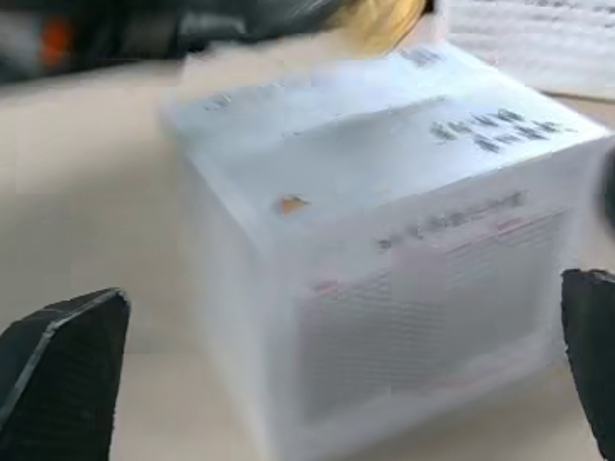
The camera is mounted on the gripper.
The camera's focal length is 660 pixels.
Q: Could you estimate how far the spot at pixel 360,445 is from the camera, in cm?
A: Close to 30.9 centimetres.
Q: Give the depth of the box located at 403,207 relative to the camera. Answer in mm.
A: About 246 millimetres.
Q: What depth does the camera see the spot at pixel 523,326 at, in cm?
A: Its depth is about 31.8 centimetres.
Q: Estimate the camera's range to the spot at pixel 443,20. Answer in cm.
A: The camera is 62.9 centimetres from the spot at pixel 443,20.
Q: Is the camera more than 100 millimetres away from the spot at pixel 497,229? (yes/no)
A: yes
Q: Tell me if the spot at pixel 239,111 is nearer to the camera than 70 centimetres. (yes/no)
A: yes
